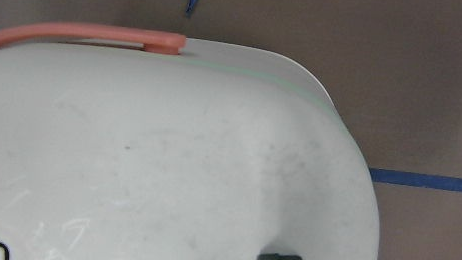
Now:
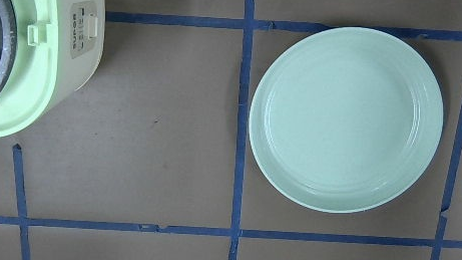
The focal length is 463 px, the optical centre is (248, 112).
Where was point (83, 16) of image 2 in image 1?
hidden
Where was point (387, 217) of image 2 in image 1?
out of view
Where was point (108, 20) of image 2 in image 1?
hidden
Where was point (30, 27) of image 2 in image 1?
out of view
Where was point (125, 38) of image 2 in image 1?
hidden
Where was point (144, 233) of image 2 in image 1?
out of view
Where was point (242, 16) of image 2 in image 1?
out of view
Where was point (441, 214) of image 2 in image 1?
out of view
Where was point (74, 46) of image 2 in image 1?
out of view
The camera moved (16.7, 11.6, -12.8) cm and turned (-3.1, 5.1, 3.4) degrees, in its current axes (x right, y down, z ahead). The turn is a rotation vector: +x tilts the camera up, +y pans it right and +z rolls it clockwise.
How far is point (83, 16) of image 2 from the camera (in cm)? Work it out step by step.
In image 1: hidden, so can't triangulate
Depth by eye ≈ 37.1 cm
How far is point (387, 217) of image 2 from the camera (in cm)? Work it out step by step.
In image 1: out of view, so can't triangulate
Depth by eye ≈ 52.5 cm
